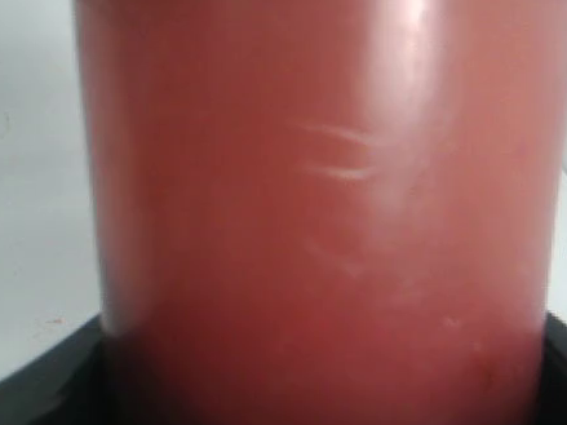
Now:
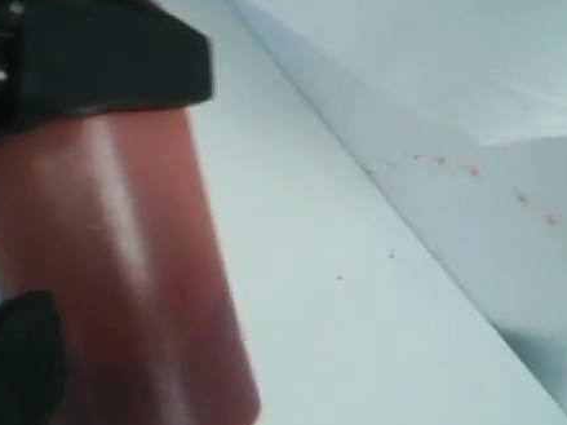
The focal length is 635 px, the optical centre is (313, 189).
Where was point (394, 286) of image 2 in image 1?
out of view
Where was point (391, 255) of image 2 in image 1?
out of view
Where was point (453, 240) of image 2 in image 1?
out of view
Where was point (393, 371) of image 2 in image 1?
out of view
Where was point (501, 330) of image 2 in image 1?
out of view
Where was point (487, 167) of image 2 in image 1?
out of view
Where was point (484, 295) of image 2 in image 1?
out of view
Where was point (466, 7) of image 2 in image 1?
out of view
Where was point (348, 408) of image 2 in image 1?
out of view
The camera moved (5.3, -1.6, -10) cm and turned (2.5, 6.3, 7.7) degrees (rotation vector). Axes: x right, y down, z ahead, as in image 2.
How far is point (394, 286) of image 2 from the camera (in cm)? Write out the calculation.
Same point in image 1: out of view, so can't triangulate
Estimated depth ≈ 47.9 cm
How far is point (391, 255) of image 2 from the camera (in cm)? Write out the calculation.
Same point in image 1: out of view, so can't triangulate
Estimated depth ≈ 49.7 cm
